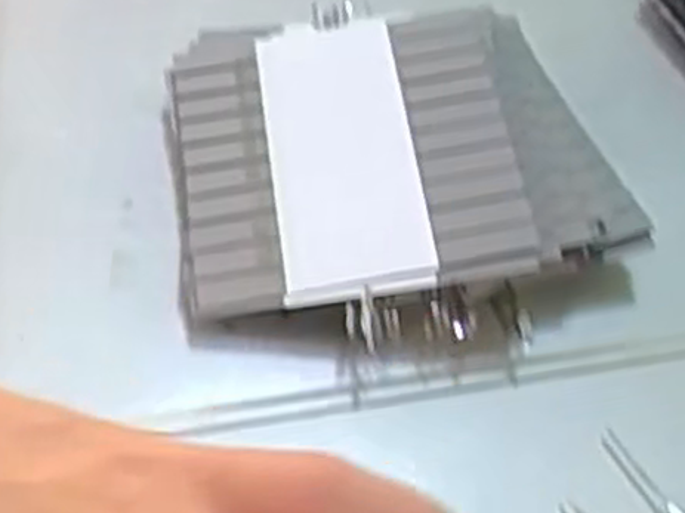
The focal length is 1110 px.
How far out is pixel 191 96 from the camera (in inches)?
11.20

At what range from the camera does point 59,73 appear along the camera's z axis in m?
0.372

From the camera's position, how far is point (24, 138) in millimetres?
391

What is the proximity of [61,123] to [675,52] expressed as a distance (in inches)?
8.04

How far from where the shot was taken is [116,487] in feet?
0.610

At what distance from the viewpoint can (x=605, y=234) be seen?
10.40 inches

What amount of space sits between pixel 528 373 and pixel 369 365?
0.038m

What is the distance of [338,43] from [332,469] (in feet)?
0.465

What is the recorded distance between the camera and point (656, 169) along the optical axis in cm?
31.0

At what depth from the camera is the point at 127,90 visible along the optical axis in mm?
376

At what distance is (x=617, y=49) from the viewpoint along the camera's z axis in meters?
0.337

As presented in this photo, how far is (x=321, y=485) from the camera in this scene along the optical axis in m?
0.188

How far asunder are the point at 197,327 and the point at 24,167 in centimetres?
17.2

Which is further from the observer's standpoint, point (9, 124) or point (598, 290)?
point (9, 124)

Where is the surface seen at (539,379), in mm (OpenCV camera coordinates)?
(46, 29, 261)

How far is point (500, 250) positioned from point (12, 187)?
22.0 cm

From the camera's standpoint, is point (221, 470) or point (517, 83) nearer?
point (221, 470)

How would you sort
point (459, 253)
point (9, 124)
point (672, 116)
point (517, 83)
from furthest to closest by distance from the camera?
point (9, 124) → point (672, 116) → point (517, 83) → point (459, 253)

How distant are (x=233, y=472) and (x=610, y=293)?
12.0 centimetres

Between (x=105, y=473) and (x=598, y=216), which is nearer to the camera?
(x=105, y=473)

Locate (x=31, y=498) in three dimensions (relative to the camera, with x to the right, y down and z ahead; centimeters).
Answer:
(-5.0, 3.9, 17.7)

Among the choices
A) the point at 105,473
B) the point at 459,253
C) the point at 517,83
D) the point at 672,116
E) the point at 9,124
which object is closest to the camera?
the point at 105,473

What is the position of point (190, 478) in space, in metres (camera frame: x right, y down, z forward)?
(-0.026, 0.038, 0.191)
